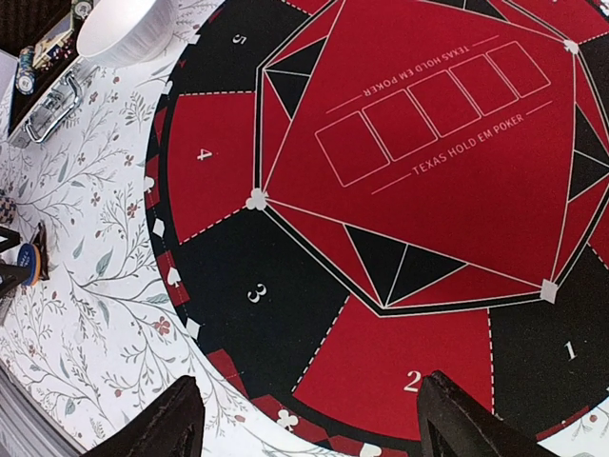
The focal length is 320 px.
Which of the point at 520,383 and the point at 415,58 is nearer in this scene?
the point at 520,383

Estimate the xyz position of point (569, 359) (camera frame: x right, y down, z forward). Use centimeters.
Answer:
(17.2, 8.7, 15.1)

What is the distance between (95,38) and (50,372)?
0.37m

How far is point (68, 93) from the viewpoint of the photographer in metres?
0.32

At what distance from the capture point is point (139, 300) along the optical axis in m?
0.24

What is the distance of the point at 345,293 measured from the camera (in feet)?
0.65

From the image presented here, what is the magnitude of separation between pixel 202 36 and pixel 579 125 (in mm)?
335

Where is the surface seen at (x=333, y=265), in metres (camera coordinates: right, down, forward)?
(0.017, 0.024, 0.202)

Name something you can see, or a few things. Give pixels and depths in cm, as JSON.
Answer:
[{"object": "mat", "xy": [419, 143], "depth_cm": 20.0}]

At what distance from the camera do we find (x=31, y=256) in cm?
26.9

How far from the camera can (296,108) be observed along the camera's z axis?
227 mm

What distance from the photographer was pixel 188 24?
0.28m

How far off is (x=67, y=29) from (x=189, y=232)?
41.4 cm

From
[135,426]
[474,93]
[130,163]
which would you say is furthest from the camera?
[130,163]

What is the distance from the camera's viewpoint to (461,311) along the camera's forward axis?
0.18 metres

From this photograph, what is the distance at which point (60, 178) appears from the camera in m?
0.30

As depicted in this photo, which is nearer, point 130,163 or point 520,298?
point 520,298

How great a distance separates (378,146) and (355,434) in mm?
190
